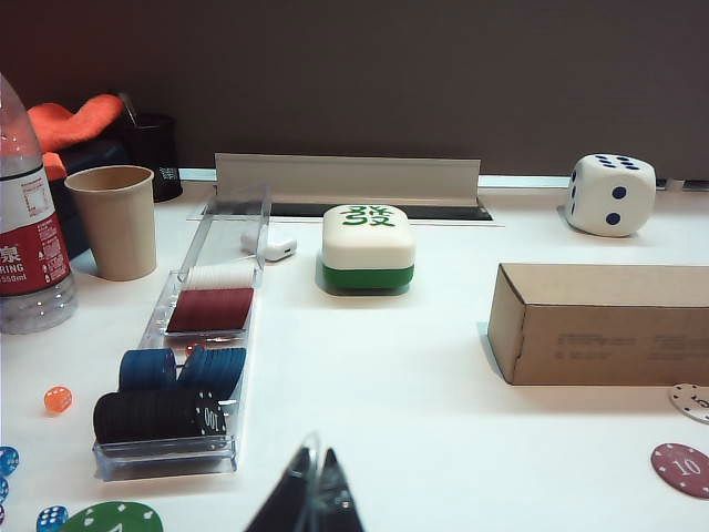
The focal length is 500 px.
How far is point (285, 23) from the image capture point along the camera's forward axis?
648mm

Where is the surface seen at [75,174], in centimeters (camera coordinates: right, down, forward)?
(-26.4, -8.5, 46.3)

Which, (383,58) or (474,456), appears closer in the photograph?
(474,456)

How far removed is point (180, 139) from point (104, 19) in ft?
0.550

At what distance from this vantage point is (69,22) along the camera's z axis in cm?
64.1

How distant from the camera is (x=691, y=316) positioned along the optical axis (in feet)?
1.124

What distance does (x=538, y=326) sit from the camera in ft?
1.121

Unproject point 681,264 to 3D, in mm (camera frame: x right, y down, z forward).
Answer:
(346, -3, 550)

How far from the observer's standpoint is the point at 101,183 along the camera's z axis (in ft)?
1.562

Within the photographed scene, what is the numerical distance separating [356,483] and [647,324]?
0.222m

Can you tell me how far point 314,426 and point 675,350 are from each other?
10.07 inches

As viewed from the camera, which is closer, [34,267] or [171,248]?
[34,267]

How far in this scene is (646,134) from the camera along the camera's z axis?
72.8 centimetres

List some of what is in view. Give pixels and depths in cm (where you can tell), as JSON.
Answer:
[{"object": "paper cup", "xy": [114, 220], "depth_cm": 45.0}, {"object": "clear chip tray", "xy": [166, 452]}, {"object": "white chip", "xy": [692, 402], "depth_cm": 35.2}, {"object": "red chip", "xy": [681, 469], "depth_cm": 29.9}, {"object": "bottle", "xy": [28, 222], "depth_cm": 37.1}, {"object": "box", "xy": [604, 321], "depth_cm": 34.2}]

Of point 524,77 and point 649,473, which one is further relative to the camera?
point 524,77

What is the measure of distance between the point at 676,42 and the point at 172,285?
698 millimetres

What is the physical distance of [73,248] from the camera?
1.694 ft

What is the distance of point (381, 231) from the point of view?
457 mm
